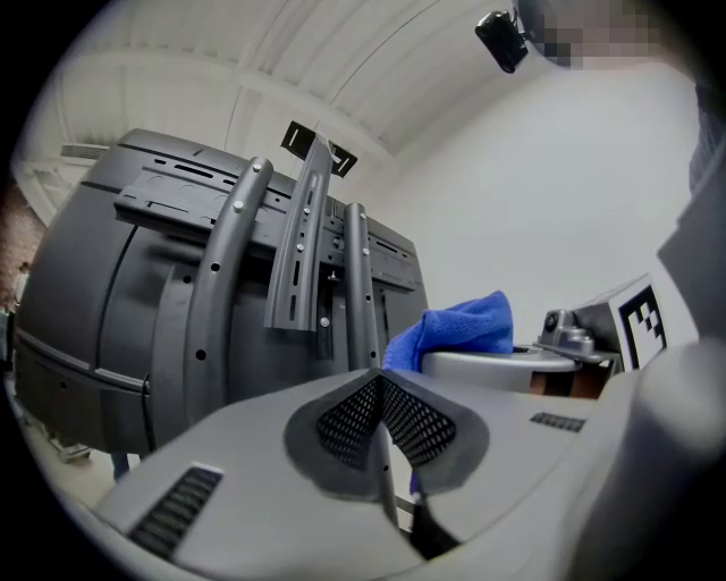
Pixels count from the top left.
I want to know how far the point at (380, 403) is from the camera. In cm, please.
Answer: About 10.1 cm.
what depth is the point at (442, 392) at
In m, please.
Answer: About 0.075 m.
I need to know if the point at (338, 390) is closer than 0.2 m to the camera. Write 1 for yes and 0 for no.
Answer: 1
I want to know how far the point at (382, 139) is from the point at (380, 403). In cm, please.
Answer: About 183.3 cm.
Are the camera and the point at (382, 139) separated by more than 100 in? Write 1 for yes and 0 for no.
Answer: 0
